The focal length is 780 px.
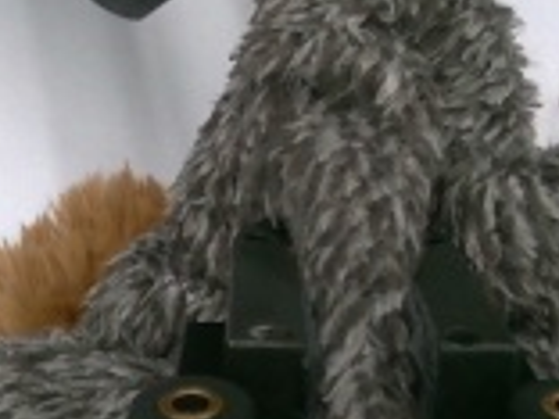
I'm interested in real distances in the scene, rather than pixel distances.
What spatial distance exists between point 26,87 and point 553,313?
0.653 feet

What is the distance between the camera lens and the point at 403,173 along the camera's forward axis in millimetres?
93

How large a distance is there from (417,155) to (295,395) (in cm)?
3.6

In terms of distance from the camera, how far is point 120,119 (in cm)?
25.2

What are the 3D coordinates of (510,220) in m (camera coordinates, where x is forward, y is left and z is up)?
(0.100, -0.029, -0.001)

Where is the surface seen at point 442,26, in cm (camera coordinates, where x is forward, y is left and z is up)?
(11.1, -2.3, 2.6)

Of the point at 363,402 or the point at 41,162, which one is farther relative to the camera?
the point at 41,162

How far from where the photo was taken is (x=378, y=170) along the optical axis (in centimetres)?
9.3

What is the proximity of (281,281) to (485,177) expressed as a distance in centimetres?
3.3

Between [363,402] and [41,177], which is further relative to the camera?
[41,177]

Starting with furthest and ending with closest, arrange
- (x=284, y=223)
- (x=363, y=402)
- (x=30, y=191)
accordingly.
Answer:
1. (x=30, y=191)
2. (x=284, y=223)
3. (x=363, y=402)

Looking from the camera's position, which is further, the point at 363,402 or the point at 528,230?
the point at 528,230

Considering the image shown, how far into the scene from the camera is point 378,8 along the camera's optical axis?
0.106 metres

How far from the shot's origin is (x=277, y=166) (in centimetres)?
9.8

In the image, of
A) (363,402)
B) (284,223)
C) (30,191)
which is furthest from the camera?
(30,191)

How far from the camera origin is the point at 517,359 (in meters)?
0.073

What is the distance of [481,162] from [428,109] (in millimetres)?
11

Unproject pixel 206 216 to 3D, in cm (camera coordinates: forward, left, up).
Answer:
(10.4, 1.0, -0.1)

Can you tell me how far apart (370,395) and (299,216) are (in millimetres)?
25

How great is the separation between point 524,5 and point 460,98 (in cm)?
24.2

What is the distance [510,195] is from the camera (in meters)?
0.101

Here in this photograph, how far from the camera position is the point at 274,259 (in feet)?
0.300

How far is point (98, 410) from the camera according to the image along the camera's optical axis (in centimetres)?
8.5
